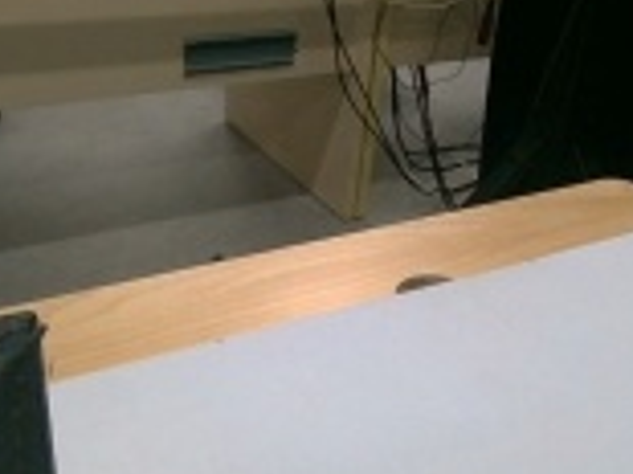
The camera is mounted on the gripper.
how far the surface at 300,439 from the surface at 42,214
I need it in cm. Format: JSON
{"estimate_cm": 155.4}

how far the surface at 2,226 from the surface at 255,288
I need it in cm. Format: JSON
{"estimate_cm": 138.8}

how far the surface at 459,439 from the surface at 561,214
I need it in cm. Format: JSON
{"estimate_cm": 28.9}

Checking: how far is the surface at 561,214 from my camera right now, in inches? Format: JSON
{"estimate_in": 24.7}

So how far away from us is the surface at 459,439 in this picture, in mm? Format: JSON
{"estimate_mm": 381}

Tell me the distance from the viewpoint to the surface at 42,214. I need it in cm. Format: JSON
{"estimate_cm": 182.1}

